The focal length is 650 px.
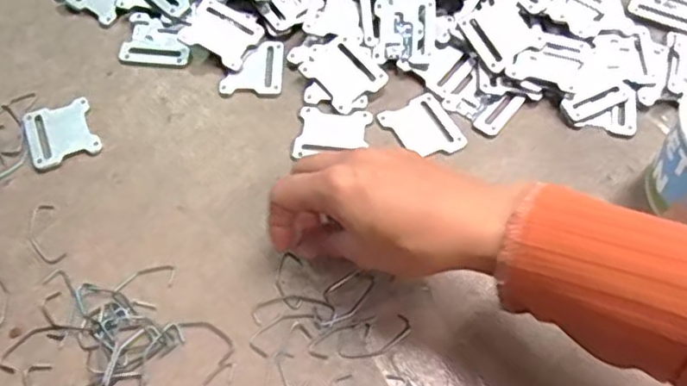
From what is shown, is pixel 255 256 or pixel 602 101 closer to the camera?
pixel 255 256

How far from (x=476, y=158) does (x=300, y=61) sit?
0.472ft

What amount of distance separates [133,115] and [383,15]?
0.192m

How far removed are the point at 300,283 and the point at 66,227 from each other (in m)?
0.152

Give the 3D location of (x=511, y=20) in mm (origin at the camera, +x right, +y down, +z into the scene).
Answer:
(118, -122, 460)

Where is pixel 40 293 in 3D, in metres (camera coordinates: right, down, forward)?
(-0.177, 0.059, 0.382)

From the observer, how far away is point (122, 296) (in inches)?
14.93

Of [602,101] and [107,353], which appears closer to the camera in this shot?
[107,353]

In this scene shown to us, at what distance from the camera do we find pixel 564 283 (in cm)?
27.3

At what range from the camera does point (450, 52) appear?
0.468 m

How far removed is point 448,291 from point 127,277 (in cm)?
18.9

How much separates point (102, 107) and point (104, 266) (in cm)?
12.5

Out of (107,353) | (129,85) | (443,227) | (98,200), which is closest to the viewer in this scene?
(443,227)

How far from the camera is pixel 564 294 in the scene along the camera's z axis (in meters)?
0.275

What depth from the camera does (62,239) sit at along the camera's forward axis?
0.402m

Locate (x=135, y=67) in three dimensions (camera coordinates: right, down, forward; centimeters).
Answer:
(-15.1, -9.1, 47.4)

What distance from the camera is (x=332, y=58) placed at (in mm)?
461

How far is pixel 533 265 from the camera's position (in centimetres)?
27.7

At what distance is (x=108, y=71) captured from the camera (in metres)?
0.473

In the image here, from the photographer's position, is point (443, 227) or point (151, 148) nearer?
point (443, 227)

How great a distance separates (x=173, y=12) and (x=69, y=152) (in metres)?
0.131

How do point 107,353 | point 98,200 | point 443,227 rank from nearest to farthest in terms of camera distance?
1. point 443,227
2. point 107,353
3. point 98,200

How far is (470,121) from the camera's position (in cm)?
44.4
